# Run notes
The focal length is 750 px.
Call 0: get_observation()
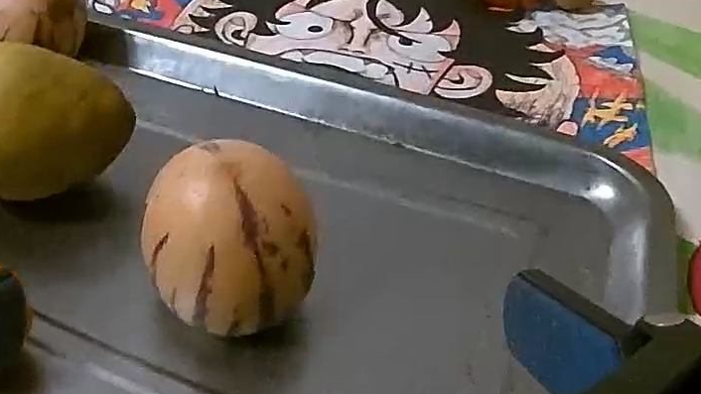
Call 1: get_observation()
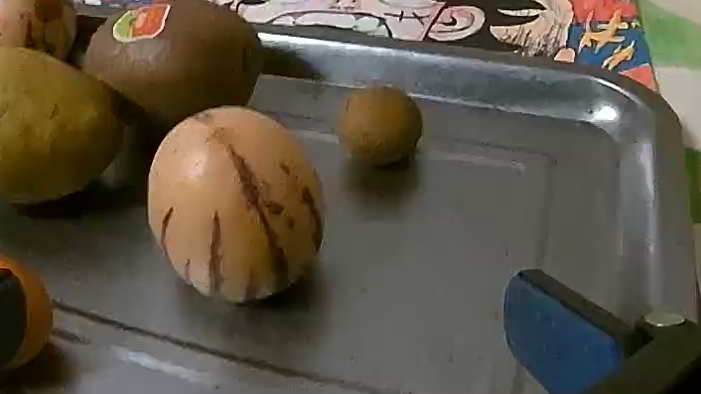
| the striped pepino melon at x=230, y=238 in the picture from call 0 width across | 4.7 cm |
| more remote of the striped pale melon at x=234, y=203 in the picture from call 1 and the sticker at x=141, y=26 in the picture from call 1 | the sticker |
